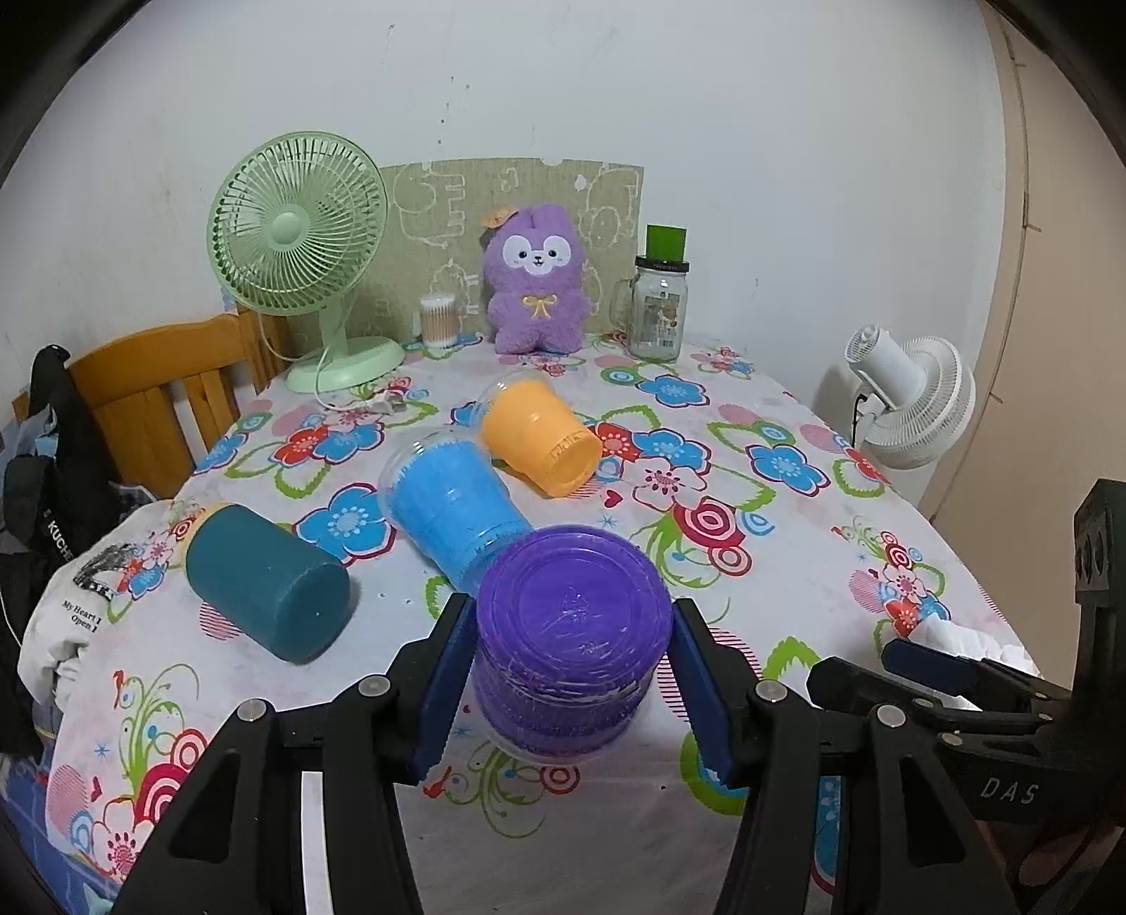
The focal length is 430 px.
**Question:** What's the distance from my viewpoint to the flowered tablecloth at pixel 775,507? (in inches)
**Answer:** 12.3

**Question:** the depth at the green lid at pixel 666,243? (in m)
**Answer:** 0.474

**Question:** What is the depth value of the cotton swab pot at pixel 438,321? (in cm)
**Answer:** 57.2

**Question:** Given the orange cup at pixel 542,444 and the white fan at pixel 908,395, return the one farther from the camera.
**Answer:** white fan

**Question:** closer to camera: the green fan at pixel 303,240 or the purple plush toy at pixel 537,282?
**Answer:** green fan

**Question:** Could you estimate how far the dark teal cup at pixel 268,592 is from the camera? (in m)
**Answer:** 0.168

